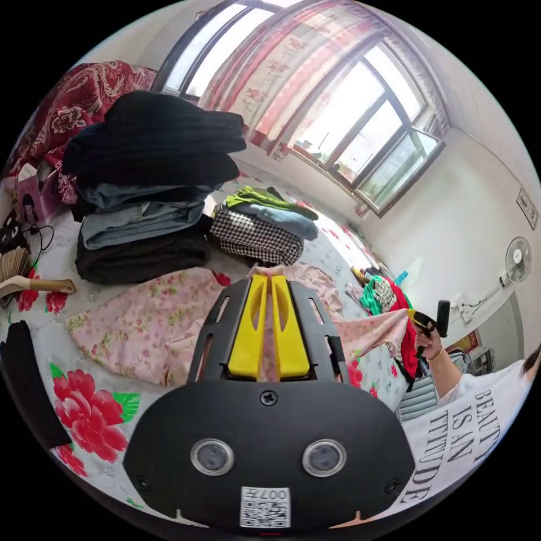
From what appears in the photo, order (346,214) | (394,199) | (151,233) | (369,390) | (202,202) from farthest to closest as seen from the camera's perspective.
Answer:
(346,214), (394,199), (369,390), (202,202), (151,233)

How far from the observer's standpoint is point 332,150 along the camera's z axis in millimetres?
1416

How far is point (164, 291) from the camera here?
342mm

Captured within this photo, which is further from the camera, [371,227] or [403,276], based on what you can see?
[371,227]

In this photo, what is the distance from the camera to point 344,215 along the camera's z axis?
1961mm

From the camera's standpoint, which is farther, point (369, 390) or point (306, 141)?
point (306, 141)

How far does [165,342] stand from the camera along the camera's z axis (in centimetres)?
27.9

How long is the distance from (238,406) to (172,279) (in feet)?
1.315

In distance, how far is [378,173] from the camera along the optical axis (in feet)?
5.235

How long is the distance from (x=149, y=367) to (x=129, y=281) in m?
0.205

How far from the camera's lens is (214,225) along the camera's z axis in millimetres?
389

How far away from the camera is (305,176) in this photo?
141.5 cm

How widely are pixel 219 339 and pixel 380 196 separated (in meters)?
2.432

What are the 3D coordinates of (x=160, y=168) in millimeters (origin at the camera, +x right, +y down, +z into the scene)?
(-210, -202, 215)

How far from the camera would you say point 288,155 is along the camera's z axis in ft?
3.956

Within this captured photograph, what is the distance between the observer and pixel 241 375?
0.199 feet

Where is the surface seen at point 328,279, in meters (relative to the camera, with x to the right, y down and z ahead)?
(0.288, 0.019, 0.785)

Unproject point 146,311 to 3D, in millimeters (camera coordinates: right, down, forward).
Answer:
(-287, 82, 289)

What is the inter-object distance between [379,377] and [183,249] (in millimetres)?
909

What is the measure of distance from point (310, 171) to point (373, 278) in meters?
1.183

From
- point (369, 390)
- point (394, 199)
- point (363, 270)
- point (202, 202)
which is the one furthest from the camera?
point (394, 199)

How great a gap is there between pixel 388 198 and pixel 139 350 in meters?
2.432

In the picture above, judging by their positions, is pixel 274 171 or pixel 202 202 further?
pixel 274 171
